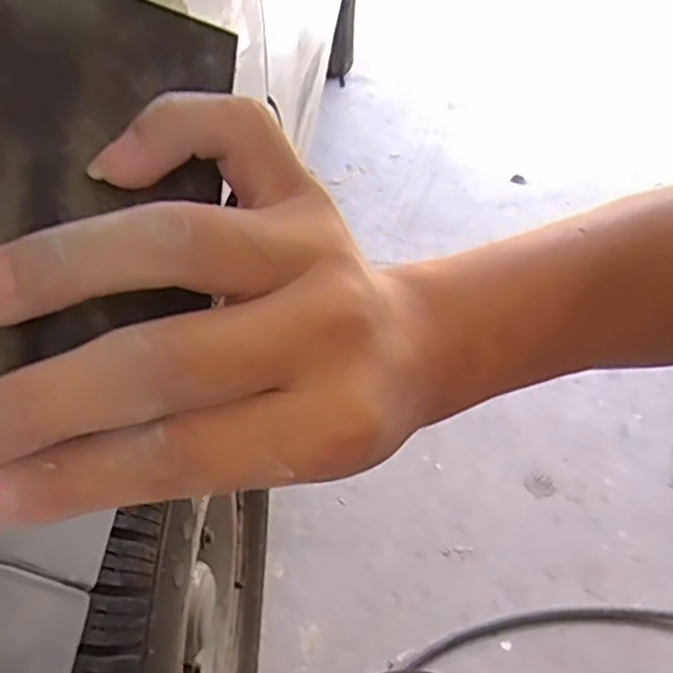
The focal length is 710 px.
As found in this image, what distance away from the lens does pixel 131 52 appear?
7.23 inches

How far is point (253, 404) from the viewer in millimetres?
164

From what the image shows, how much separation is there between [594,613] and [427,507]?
10.99 inches

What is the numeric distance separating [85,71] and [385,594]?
94.6 cm

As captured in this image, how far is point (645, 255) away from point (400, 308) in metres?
0.147

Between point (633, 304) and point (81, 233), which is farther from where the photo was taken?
point (633, 304)

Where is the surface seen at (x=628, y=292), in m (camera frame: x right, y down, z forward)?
(0.126, -0.019, 0.310)

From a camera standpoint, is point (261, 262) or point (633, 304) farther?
point (633, 304)

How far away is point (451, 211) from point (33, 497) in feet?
5.880

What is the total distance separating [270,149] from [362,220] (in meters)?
1.720

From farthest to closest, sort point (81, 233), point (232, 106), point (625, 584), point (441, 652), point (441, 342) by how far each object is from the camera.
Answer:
point (625, 584), point (441, 652), point (441, 342), point (232, 106), point (81, 233)

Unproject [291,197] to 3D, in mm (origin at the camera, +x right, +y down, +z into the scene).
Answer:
(-12, -36, 187)

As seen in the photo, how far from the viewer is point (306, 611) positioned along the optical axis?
0.969 meters

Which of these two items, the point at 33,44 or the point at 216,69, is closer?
the point at 33,44

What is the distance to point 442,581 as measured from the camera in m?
1.036

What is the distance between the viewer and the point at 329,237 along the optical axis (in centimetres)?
18.6

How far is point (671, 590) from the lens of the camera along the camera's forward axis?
101.6 cm

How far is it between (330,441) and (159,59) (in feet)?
0.359

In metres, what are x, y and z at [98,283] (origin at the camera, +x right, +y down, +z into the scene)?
(-0.051, -0.011, 0.153)

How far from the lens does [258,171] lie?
181 millimetres

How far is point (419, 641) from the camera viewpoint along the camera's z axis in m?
0.944

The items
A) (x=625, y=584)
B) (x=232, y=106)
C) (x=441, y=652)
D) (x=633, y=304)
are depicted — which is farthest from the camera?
(x=625, y=584)

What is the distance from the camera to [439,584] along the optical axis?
1.031 metres
